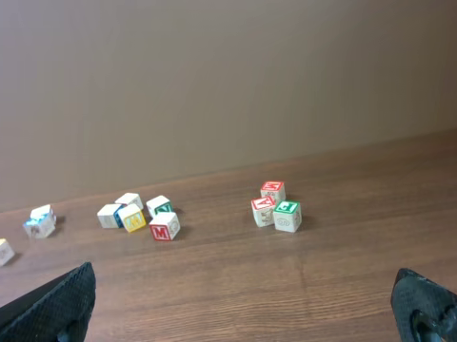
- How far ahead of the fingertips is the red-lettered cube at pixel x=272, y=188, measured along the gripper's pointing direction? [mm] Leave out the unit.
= 353
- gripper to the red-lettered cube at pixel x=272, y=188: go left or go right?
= right
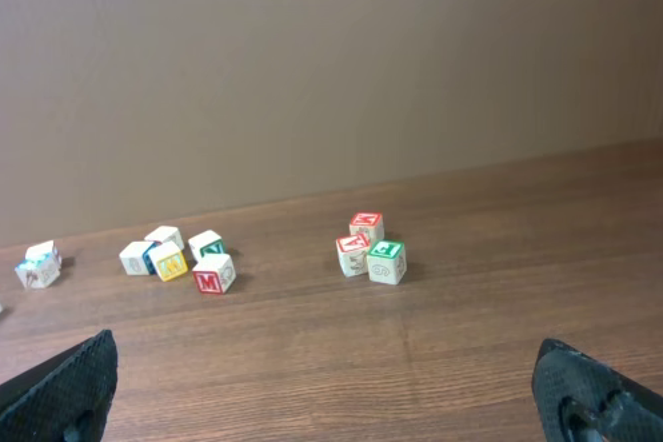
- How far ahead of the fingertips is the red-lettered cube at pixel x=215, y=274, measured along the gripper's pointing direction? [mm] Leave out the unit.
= 299
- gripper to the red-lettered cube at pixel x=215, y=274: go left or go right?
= left
